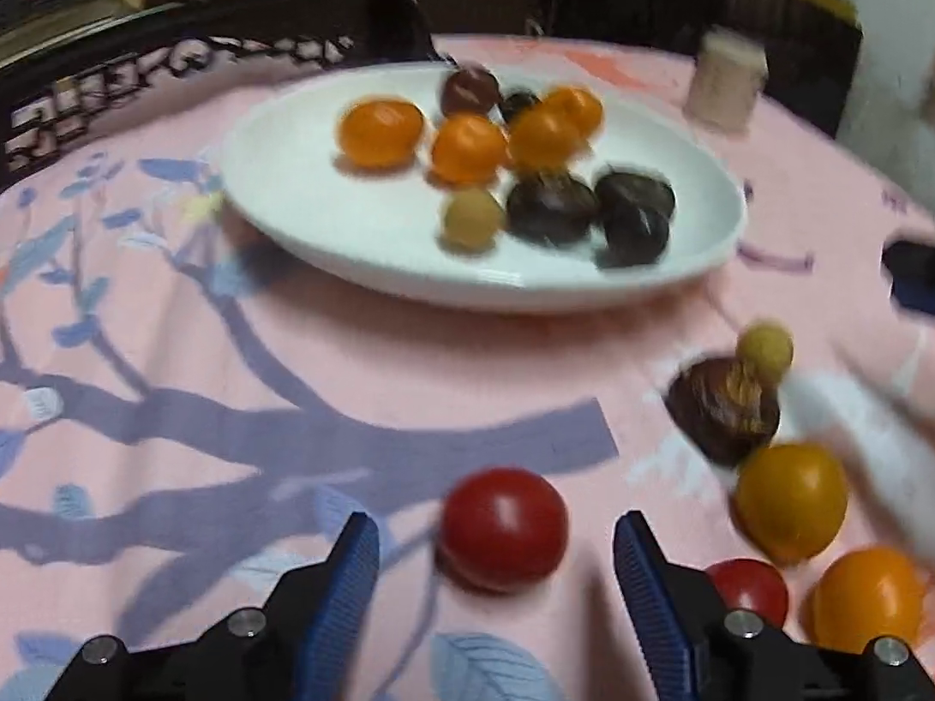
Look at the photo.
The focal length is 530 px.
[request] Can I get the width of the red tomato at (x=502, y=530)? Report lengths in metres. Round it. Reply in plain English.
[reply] For the red tomato at (x=502, y=530), the width is 0.03 metres.
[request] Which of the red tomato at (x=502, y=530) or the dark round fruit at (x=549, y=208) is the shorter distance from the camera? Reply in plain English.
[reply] In this photo, of the red tomato at (x=502, y=530) and the dark round fruit at (x=549, y=208), the one closer to the camera is the red tomato.
